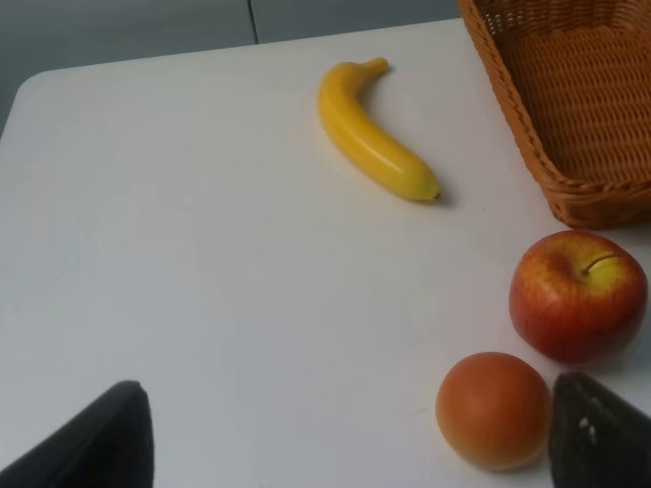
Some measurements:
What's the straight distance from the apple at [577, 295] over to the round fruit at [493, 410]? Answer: 3.4 inches
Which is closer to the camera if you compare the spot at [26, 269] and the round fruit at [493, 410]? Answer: The round fruit at [493, 410]
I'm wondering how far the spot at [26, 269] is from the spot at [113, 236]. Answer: 2.7 inches
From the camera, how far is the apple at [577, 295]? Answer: 14.3 inches
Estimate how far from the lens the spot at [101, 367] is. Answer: 16.8 inches
